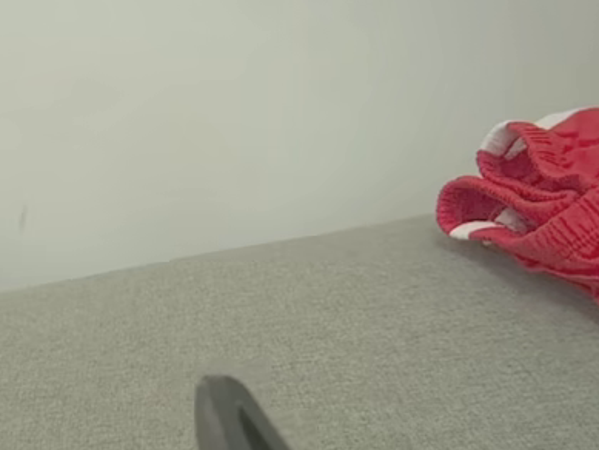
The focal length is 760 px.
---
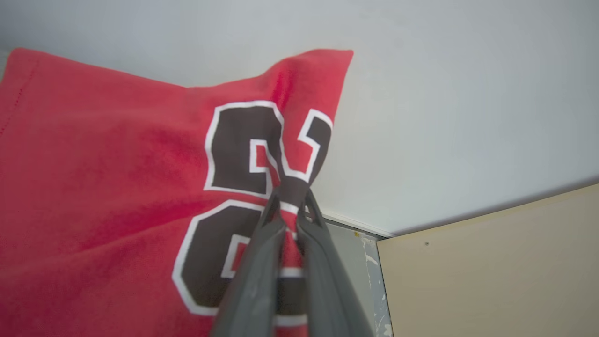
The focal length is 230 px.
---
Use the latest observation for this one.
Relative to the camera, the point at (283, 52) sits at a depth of 11.5 inches.
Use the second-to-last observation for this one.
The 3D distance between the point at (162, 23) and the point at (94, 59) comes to 2.1 inches.
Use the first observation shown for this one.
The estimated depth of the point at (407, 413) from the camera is 11.1 inches.
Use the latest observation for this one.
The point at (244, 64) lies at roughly 11.9 inches from the camera.
